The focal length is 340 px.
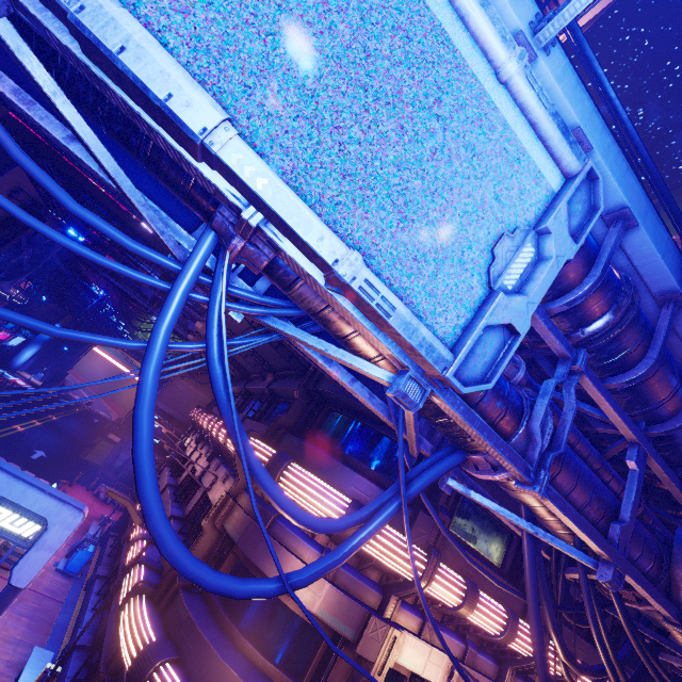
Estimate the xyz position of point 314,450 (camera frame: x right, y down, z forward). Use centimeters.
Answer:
(-72, 303, 945)

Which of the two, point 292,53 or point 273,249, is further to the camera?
point 273,249

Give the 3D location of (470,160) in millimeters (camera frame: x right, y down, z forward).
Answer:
(1292, -1802, 3402)

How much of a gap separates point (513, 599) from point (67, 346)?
68751 mm

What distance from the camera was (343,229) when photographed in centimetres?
291

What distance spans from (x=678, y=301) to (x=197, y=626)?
11882 mm

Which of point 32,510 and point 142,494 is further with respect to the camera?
point 32,510

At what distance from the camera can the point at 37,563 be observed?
437 centimetres

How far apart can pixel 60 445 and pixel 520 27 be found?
43098mm

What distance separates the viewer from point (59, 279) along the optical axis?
29.5 metres

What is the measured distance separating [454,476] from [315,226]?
227 inches

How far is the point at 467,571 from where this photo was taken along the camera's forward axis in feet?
30.7

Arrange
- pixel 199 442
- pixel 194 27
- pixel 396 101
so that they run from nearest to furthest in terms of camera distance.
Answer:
pixel 194 27 → pixel 396 101 → pixel 199 442

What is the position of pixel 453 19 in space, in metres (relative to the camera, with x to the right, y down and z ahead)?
(1.08, -3.10, 3.29)

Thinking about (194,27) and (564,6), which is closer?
(194,27)

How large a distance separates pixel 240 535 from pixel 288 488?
1906 mm

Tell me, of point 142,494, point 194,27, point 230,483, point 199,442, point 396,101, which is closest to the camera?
point 194,27

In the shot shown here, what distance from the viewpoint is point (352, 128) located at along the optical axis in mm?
2920

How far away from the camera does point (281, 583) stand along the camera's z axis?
155 inches

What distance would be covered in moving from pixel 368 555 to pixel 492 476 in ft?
14.8

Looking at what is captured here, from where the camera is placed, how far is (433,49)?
3.21 meters

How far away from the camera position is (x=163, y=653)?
287 inches

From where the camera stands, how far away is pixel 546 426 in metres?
5.14
